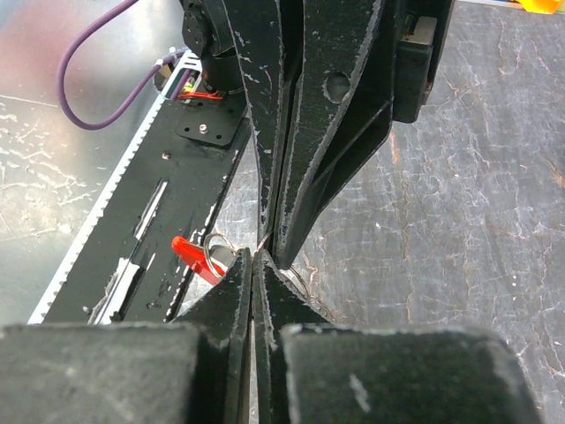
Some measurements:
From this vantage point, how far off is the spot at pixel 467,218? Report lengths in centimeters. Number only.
39.5

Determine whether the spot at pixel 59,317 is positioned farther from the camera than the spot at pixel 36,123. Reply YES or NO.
NO

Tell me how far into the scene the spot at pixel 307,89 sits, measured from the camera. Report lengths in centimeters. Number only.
11.7

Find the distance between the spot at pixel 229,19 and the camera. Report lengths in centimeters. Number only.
11.5

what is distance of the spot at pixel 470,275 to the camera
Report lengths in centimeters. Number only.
36.8

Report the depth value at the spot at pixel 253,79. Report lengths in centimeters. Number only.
12.5

